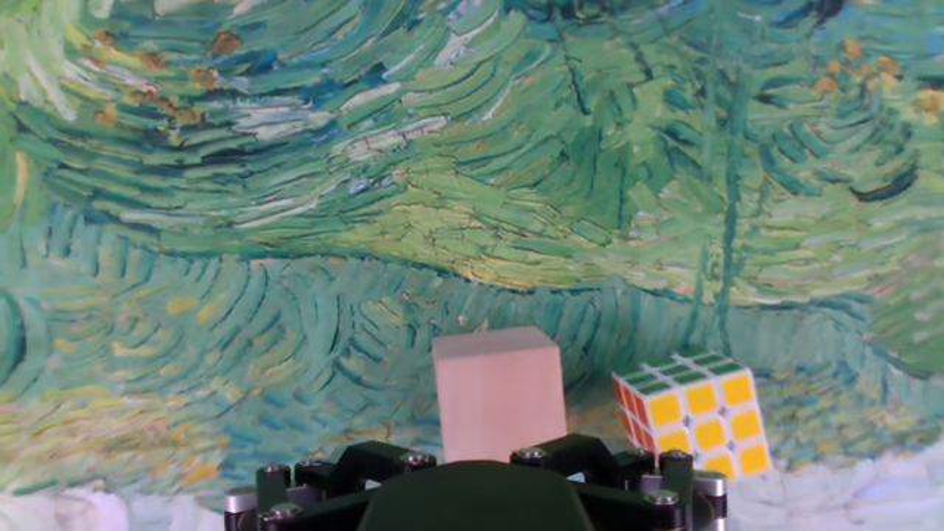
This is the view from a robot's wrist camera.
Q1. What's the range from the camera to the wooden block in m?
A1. about 0.315 meters

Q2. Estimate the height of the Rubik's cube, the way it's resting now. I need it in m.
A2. about 0.057 meters

